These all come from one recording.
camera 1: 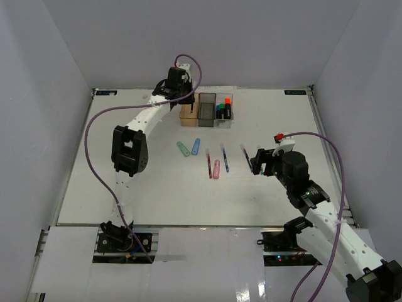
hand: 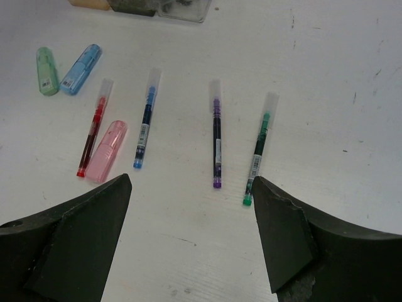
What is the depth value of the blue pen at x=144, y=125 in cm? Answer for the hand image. 32.0
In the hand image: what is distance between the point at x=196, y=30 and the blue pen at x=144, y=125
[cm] 16.2
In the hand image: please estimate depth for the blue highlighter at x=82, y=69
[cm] 35.5
